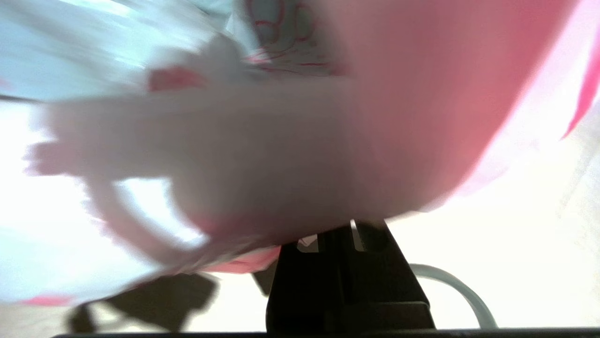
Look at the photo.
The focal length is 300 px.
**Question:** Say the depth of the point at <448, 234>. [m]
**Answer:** ~0.385 m

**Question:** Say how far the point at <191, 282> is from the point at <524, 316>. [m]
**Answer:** ~0.439 m

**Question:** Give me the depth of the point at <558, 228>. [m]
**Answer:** ~0.392 m

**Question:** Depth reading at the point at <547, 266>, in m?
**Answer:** ~0.396 m

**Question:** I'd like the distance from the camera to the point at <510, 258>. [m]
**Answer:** ~0.392 m

